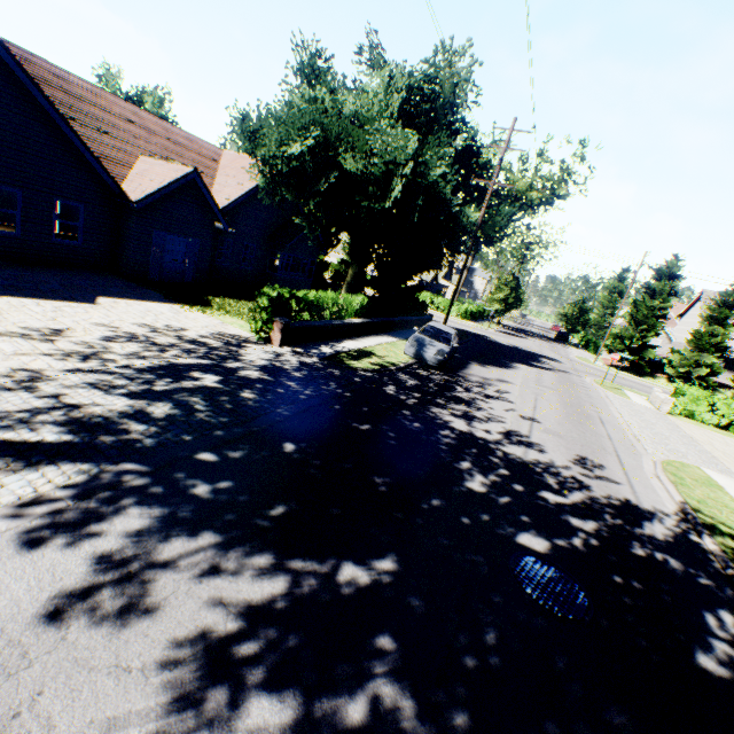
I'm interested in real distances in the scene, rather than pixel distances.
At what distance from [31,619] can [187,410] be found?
411 cm

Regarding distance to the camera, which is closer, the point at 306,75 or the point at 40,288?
the point at 40,288

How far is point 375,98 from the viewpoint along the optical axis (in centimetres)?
1906

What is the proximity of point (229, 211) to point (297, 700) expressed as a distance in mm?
22700

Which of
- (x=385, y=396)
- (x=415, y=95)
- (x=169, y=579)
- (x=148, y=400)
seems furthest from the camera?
(x=415, y=95)

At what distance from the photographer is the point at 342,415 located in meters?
8.79

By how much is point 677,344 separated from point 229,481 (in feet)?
226

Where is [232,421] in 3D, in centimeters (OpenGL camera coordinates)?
(-260, -105, -709)

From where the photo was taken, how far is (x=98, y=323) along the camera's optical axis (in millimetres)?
10078

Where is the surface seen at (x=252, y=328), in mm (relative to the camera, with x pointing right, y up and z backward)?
(-4093, 1378, -13164)

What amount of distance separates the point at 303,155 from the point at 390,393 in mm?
11252

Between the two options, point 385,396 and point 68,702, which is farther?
point 385,396

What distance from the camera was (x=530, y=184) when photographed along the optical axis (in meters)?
41.6

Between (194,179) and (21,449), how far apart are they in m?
15.7

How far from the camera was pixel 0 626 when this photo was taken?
3.03m

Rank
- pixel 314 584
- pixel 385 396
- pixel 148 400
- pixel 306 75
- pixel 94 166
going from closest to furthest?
pixel 314 584 → pixel 148 400 → pixel 385 396 → pixel 94 166 → pixel 306 75

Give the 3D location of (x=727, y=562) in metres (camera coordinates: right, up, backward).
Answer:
(7.04, -3.82, -7.17)

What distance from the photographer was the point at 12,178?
12.7 meters

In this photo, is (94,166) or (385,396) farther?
(94,166)

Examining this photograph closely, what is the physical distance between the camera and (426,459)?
311 inches

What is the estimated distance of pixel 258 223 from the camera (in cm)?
2333

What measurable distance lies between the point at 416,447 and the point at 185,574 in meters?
5.36

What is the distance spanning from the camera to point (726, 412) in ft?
70.6
